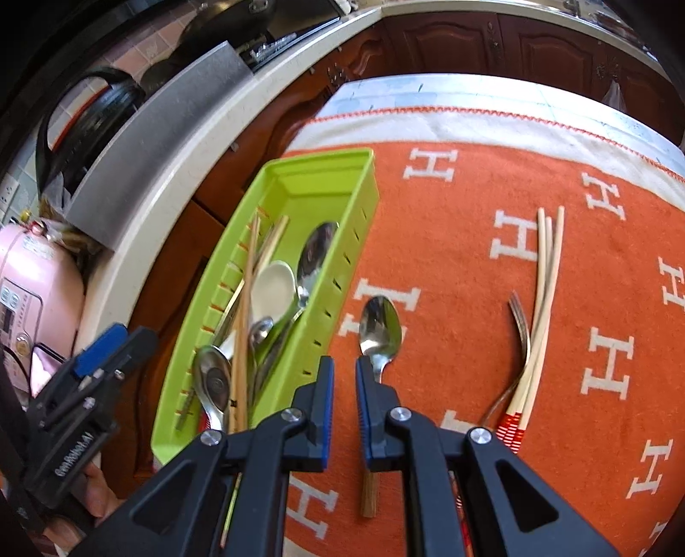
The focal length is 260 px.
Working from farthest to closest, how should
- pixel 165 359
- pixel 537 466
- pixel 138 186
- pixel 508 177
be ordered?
pixel 165 359, pixel 138 186, pixel 508 177, pixel 537 466

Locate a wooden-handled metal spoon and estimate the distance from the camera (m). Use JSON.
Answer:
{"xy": [380, 325], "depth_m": 0.168}

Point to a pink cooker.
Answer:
(38, 274)

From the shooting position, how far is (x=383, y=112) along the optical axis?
27.4 cm

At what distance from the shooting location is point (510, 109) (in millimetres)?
208

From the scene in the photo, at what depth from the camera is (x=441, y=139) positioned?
22.1cm

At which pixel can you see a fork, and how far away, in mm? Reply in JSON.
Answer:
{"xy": [519, 325], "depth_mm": 137}

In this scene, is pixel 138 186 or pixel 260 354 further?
pixel 138 186

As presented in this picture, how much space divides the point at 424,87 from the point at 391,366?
0.380 m

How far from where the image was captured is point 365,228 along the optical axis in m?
0.201

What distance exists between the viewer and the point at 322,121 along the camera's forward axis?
0.315 m

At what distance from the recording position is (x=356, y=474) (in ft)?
0.464

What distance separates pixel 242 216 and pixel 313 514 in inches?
9.98

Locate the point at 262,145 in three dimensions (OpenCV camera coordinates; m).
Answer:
(-0.124, -0.229, 0.341)

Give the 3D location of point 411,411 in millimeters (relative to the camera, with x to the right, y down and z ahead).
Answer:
(23, 40, 82)

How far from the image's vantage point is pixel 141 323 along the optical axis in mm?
251

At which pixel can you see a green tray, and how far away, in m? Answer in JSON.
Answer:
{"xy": [299, 167], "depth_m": 0.225}

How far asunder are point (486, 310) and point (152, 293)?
0.344 m

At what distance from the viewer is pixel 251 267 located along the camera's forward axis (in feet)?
0.708

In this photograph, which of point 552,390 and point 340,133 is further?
point 340,133

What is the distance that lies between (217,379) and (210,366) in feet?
0.040
